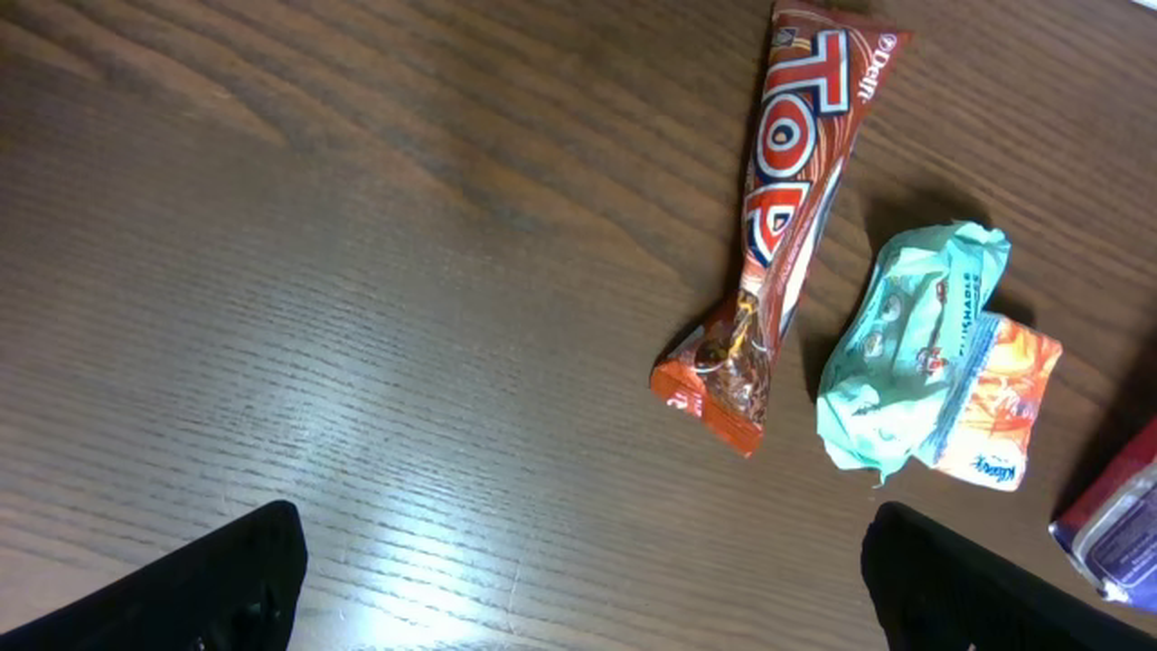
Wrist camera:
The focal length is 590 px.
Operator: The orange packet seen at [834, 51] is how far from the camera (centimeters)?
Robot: 21.5 centimeters.
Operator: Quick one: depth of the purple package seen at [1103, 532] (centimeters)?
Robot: 28.3 centimeters.
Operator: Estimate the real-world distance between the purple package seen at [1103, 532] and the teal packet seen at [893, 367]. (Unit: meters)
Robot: 0.153 meters.
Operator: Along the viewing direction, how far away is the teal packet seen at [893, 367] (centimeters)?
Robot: 24.5 centimeters.
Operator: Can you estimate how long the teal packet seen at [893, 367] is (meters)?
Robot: 0.114 meters.
